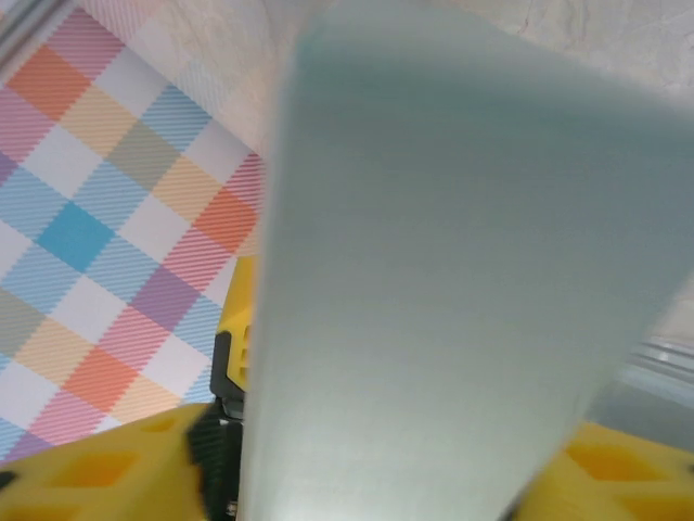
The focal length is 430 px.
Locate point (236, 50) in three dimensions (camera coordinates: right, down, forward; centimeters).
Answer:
(-9.5, -19.1, 38.2)

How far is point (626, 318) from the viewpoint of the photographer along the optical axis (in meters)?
0.05

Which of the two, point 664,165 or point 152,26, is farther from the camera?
point 152,26

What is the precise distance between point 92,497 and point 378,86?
0.06 metres

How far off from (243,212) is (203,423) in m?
0.72

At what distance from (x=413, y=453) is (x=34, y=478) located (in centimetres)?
5.7

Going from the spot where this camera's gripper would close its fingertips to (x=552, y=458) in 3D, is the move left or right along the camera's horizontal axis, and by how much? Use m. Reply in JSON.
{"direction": "right", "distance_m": 0.030}

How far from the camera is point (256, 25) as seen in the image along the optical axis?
31.5cm

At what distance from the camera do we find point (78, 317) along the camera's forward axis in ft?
2.34

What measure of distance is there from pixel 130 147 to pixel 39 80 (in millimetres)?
162

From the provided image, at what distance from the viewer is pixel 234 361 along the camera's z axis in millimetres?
167

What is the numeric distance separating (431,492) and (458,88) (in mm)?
63

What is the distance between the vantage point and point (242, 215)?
2.531 ft

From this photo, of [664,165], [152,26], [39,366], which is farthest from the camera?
[39,366]

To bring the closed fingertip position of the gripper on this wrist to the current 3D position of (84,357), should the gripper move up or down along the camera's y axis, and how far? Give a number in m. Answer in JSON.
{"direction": "down", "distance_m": 0.127}

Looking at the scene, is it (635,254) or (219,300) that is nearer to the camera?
(635,254)

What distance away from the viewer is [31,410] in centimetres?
70.3

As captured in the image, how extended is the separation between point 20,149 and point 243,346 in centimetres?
72.6

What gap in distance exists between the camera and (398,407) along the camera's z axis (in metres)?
0.06

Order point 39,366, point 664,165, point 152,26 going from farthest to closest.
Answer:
point 39,366, point 152,26, point 664,165

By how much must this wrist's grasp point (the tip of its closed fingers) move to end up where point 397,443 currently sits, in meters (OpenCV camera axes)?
(0.007, -0.006, -0.026)

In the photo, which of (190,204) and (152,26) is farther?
(190,204)

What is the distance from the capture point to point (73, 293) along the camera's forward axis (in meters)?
0.71

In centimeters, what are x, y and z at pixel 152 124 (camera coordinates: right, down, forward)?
(-32.3, -23.4, 72.1)

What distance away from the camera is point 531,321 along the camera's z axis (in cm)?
5.4

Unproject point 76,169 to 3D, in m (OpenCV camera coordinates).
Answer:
(-0.437, -0.152, 0.696)

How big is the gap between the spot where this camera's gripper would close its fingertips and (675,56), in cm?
15.7
